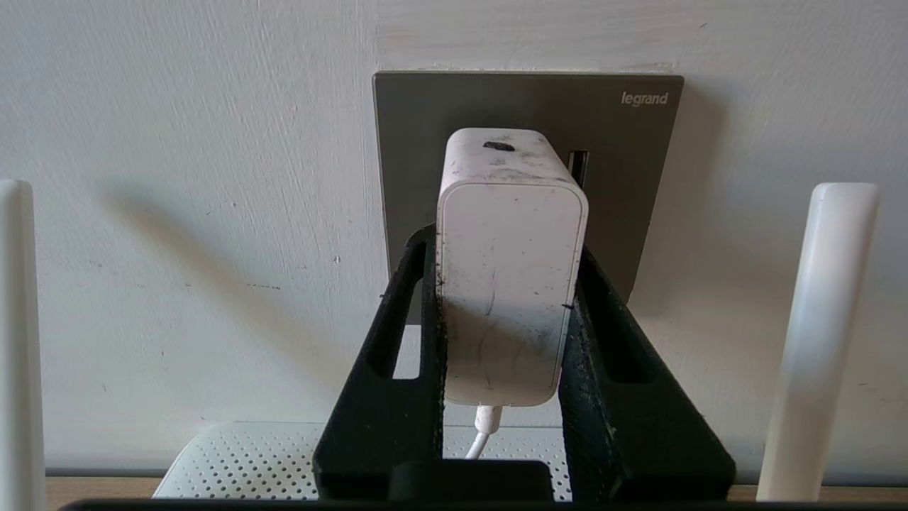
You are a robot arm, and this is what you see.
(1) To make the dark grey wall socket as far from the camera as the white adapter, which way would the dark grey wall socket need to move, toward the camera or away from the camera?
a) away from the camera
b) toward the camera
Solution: b
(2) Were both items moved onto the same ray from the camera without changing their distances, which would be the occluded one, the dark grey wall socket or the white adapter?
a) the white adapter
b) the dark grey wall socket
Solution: b
